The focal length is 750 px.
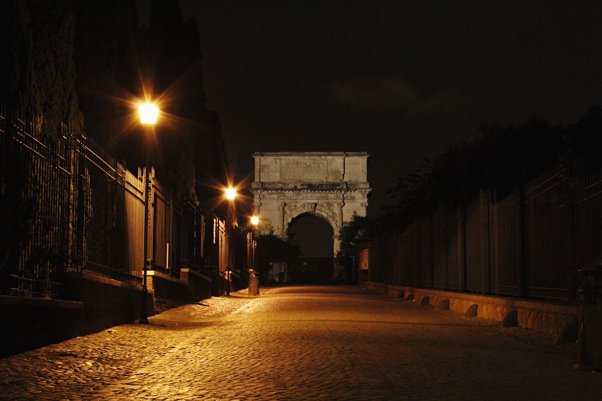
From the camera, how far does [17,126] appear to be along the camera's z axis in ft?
25.5

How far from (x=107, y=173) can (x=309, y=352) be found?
4749 millimetres

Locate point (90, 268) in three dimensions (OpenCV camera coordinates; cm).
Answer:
(-288, 93, 1030)

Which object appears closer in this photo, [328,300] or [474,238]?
[474,238]

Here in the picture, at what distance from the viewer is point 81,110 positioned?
1364 centimetres

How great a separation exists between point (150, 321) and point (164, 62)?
20.6m

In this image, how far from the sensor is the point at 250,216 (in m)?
54.0

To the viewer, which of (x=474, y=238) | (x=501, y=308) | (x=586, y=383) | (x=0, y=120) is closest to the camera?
(x=586, y=383)

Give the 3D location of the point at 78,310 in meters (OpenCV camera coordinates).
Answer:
(-2.66, 1.31, 9.01)

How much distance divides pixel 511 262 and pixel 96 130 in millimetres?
7877

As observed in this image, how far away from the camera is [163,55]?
31219mm

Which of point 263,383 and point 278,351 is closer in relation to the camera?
point 263,383

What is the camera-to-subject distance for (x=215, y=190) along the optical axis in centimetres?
3806

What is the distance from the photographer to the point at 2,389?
18.6 feet

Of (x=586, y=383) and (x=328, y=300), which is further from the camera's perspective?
(x=328, y=300)

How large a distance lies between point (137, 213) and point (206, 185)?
23.9m

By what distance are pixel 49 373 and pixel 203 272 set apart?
651 inches

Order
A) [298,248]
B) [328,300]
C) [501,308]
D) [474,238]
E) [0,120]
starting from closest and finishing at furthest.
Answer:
[0,120] < [501,308] < [474,238] < [328,300] < [298,248]

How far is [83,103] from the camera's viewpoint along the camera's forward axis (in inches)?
542

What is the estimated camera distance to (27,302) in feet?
24.1

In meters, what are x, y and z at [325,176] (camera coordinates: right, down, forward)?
(2.40, -2.42, 74.44)

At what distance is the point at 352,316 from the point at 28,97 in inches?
292

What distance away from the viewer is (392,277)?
29.3 metres
